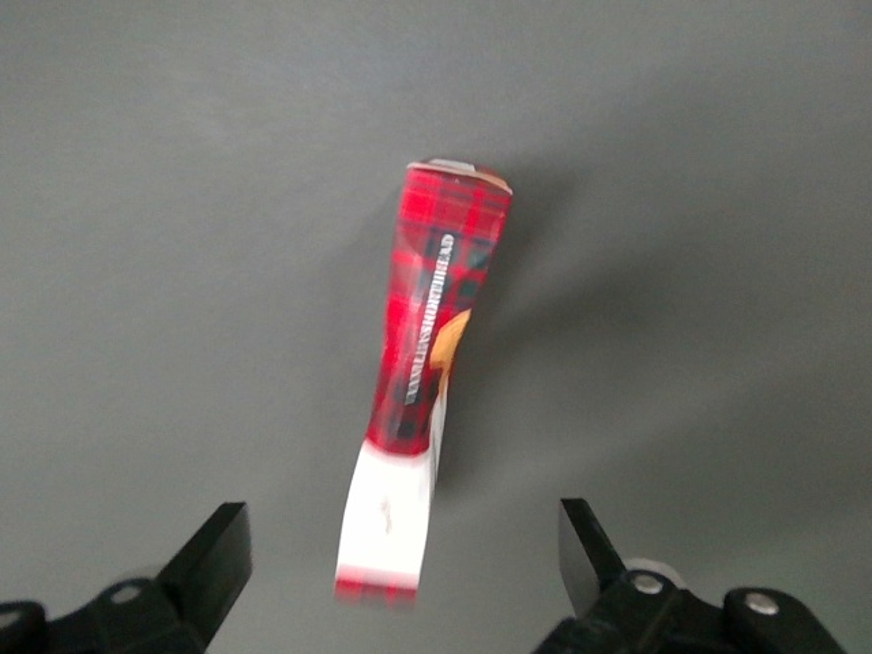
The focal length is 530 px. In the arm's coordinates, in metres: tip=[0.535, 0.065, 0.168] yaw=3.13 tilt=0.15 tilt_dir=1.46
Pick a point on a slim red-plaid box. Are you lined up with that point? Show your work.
Slim red-plaid box: pixel (433, 341)
Where the gripper would land: (413, 399)
Gap right in the picture: about 0.010 m
Gap up in the picture: about 0.027 m
Picture right, in the arm's axes = (cos(yaw), sin(yaw)) = (cos(3.13), sin(3.13)) = (-1.000, 0.012)
Picture up, in the arm's axes = (-sin(yaw), cos(yaw)) = (-0.012, -1.000)
Move = gap right * picture right + gap up * picture up = 0.010 * (-1.000, 0.012) + 0.027 * (-0.012, -1.000) = (-0.010, -0.027) m
Goal = tip + move = (0.535, 0.065) + (-0.010, -0.027) = (0.525, 0.038) m
Distance to move = sqrt((-0.010)^2 + (-0.027)^2) = 0.029 m
Lined up (within 0.02 m)? 0.029 >= 0.02, so no
